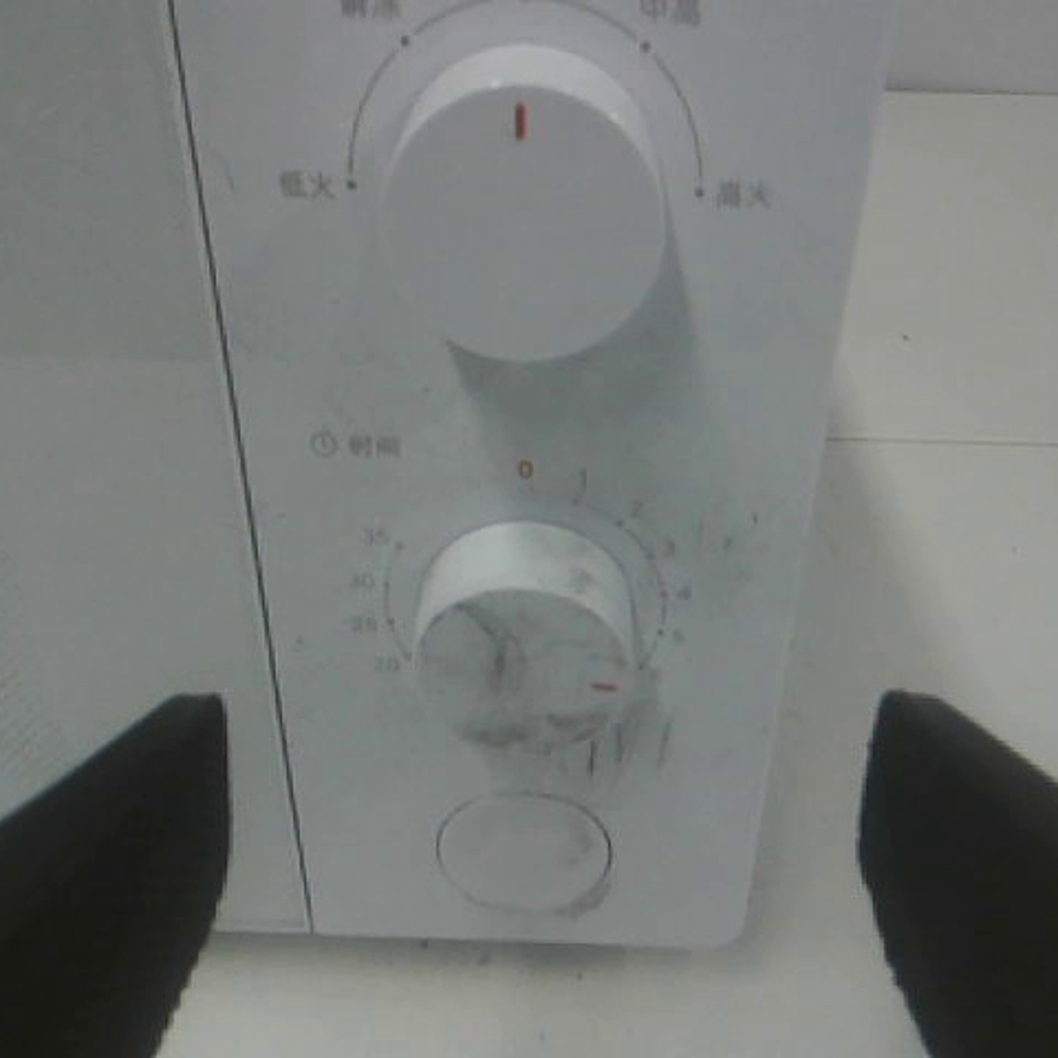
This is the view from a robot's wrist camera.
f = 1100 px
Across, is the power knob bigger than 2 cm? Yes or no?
yes
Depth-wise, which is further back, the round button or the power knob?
the round button
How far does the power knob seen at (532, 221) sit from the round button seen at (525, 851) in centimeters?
roughly 13.8 cm
